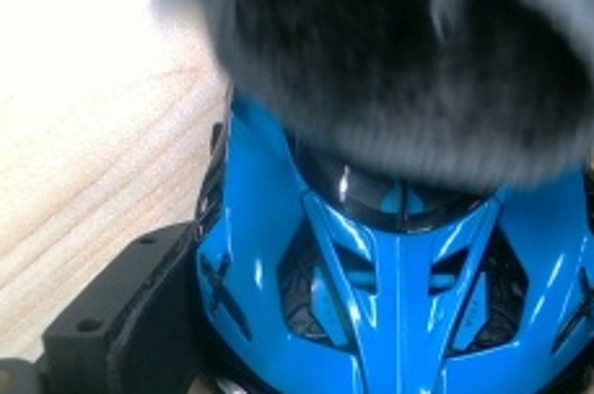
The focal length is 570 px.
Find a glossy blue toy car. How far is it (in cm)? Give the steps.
Pixel: (403, 296)
Edges: (197, 257), (593, 342)
Apparent size = √((593 − 197)² + (342 − 257)²) = 405 px
Real size ≈ 5.9 cm
Distance = focal length × real size / apparent size = 570 × 5.9 / 405 = 8.3 cm
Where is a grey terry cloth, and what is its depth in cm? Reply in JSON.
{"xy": [444, 37], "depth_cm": 6.7}
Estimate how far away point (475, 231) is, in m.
0.081
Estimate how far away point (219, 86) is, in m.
0.137
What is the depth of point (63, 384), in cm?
6.3
